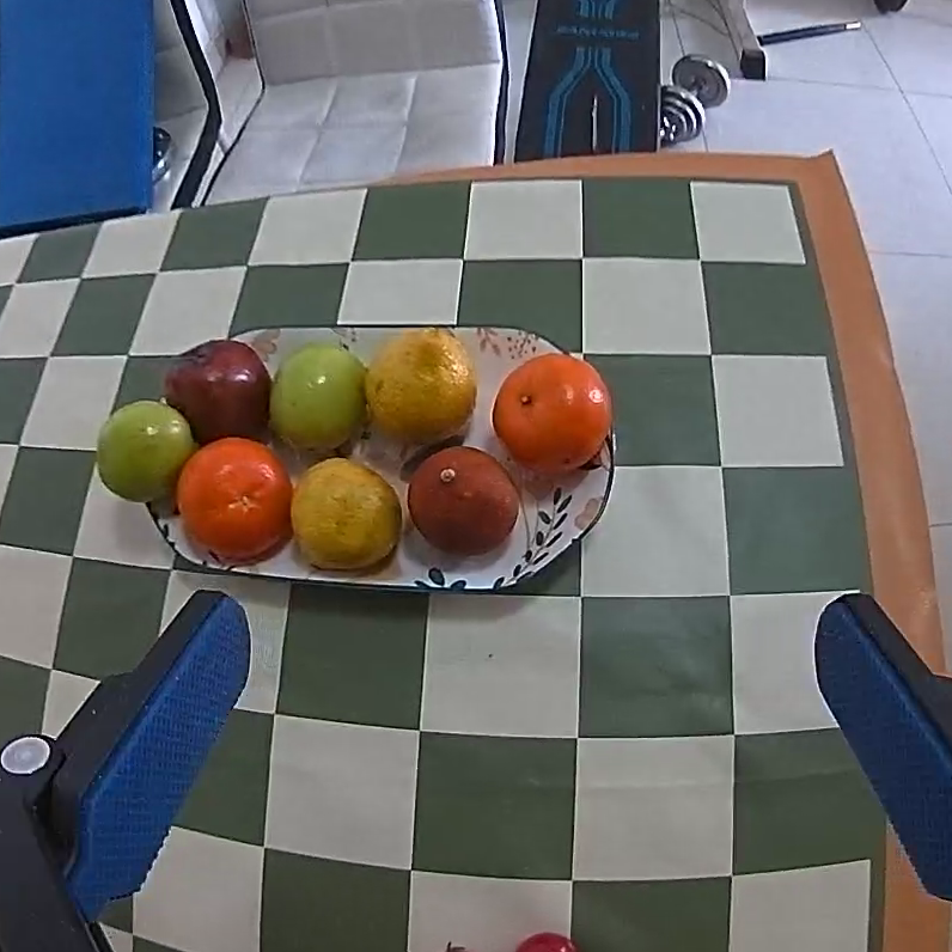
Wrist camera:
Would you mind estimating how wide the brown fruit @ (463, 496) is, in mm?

Probably around 56 mm.

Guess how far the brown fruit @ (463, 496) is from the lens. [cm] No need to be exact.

The brown fruit @ (463, 496) sits about 34 cm away.

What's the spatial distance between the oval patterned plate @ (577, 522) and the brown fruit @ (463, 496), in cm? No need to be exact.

My estimate is 6 cm.

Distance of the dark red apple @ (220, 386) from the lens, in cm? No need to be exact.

The camera is 37 cm from the dark red apple @ (220, 386).

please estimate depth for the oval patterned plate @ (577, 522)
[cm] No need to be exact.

Somewhere near 37 cm.

